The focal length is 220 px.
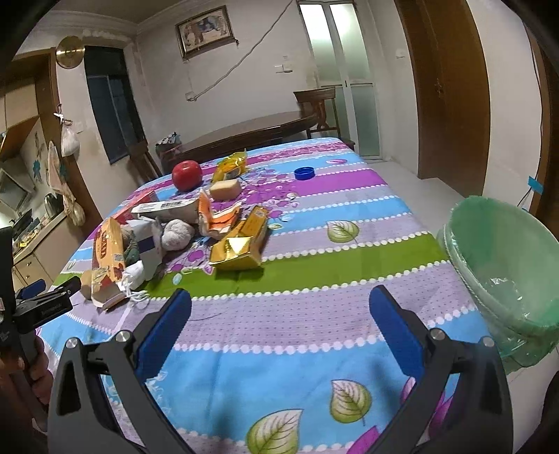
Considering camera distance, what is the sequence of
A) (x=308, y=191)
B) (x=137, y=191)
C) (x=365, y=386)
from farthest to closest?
1. (x=137, y=191)
2. (x=308, y=191)
3. (x=365, y=386)

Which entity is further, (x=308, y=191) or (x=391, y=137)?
(x=391, y=137)

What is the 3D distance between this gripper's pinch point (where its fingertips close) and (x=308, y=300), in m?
0.050

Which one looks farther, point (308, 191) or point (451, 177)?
point (451, 177)

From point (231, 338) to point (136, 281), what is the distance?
15.2 centimetres

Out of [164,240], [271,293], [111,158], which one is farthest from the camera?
[111,158]

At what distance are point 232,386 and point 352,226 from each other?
0.661 feet

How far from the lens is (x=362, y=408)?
8.9cm

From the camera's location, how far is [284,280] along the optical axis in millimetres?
194

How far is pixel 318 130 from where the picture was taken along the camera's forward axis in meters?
1.911

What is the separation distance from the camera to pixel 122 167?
1431mm

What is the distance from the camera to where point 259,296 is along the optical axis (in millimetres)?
184

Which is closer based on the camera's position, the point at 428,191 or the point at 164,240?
the point at 164,240

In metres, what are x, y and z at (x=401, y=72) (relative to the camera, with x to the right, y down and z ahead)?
(1.123, -1.494, 1.358)

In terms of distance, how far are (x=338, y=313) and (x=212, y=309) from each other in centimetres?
11.1

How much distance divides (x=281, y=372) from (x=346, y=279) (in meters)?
0.096

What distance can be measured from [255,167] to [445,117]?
183.3cm

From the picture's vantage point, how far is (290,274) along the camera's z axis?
19.9cm

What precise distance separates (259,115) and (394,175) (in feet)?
4.857

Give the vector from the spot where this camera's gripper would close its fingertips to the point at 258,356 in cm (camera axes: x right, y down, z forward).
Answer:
(-1.8, 5.3, 0.6)

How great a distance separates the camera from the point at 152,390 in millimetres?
112

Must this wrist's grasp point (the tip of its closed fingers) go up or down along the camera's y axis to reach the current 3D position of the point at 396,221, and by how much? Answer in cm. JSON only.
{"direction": "up", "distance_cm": 4.8}

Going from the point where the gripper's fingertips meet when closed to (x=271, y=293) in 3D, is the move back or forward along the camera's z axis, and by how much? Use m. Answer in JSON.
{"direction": "forward", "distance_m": 0.055}

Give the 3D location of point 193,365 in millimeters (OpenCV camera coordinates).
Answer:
(-69, 104, 133)

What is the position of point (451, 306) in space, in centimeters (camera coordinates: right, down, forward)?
(13.6, 6.0, 12.5)

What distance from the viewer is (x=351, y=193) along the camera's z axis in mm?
304

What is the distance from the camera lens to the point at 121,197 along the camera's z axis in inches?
55.53
